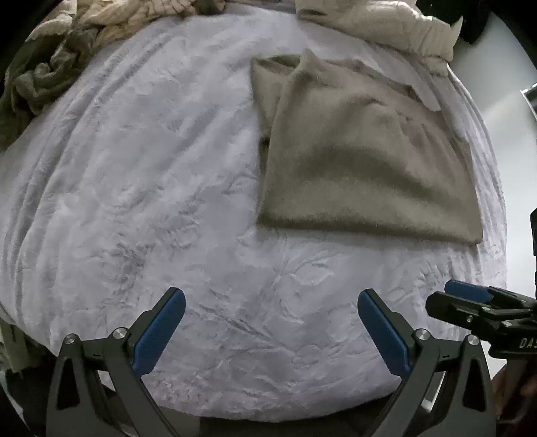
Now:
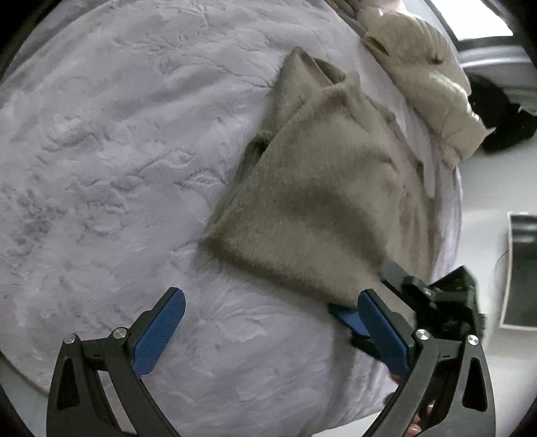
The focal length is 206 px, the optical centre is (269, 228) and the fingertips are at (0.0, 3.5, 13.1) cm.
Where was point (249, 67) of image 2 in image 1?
[229, 94]
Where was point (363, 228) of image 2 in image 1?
[376, 162]
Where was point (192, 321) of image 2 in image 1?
[271, 279]
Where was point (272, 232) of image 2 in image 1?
[302, 194]
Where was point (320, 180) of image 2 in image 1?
[319, 144]
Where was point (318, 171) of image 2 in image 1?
[315, 138]
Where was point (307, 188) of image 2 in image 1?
[313, 154]
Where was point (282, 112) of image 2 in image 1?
[268, 113]
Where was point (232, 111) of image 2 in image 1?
[235, 131]
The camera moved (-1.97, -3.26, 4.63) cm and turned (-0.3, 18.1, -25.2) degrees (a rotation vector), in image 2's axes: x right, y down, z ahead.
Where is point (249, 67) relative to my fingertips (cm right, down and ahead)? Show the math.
Same point in image 1: (229, 94)
Lens distortion: too large to triangulate
Depth ~ 15.5 cm
Right of the camera ~ -1.9 cm
Down from the camera ~ -15.6 cm
Offset = (right, down, depth) - fingertips = (-1.9, -15.6, 15.5) - (0.0, 3.5, 13.1) = (-1.9, -19.1, 2.4) cm
Would closing now pinch that exact spot? no
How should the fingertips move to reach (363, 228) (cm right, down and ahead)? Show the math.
Same point in image 1: (376, 162)
Lens distortion: too large to triangulate
Depth ~ 19.1 cm
Right of the camera ~ 9.4 cm
Down from the camera ~ 0.1 cm
Offset = (right, down, depth) - fingertips = (9.4, 0.1, 19.1) - (0.0, 3.5, 13.1) = (9.4, -3.4, 6.0) cm
Would closing now pinch that exact spot? no
